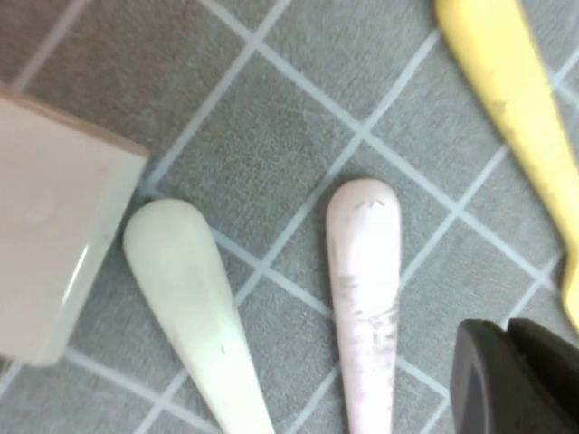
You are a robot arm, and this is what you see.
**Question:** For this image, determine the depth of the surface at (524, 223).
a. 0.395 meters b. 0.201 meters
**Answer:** b

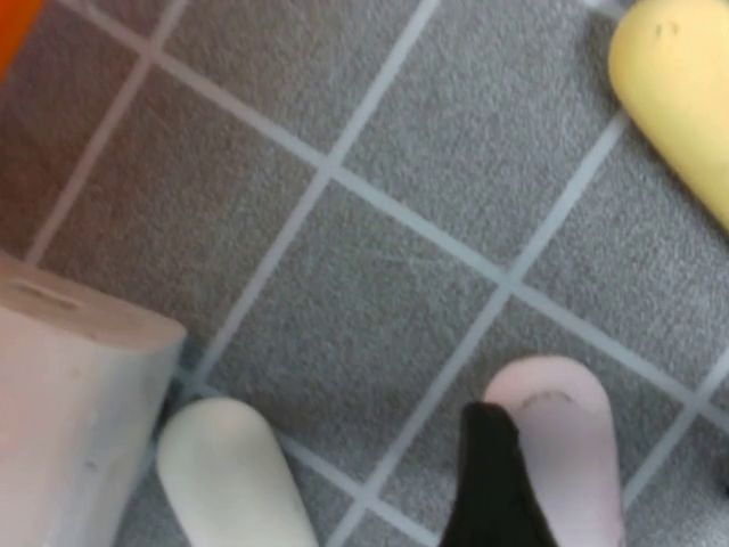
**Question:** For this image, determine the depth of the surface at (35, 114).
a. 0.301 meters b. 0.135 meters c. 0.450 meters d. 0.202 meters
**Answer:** b

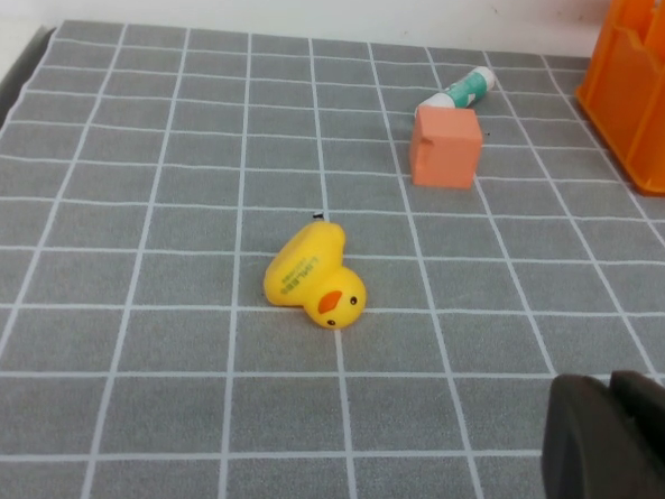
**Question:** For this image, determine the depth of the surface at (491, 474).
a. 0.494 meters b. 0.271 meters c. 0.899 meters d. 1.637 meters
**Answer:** b

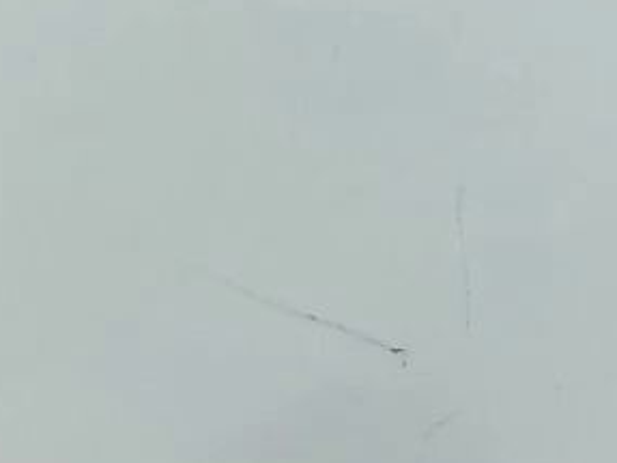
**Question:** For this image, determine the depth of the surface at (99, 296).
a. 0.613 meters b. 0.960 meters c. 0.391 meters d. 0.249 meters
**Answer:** c

